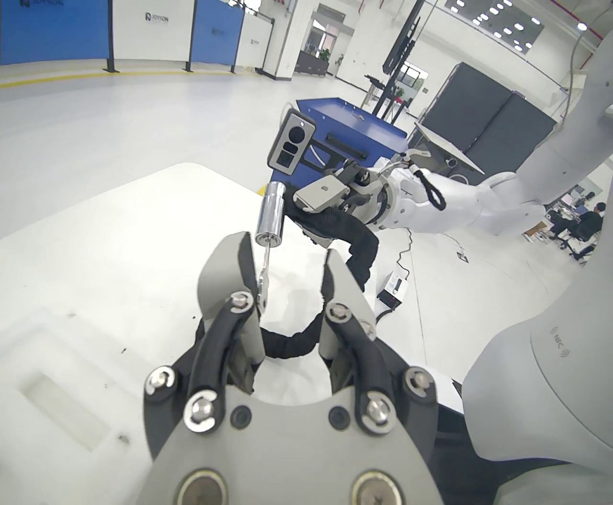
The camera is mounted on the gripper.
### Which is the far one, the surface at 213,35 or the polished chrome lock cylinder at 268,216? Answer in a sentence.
That would be the surface at 213,35.

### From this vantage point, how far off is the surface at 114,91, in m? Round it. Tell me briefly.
2.3 m.

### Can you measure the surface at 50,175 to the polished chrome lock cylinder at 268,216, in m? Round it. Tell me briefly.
Just about 1.9 m.

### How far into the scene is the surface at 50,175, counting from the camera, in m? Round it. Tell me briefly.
Looks like 1.3 m.

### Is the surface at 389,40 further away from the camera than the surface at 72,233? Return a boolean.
true

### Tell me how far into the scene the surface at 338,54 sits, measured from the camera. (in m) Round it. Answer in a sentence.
The surface at 338,54 sits about 5.5 m away.

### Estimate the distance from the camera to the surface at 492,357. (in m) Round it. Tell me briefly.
0.3 m from the camera.

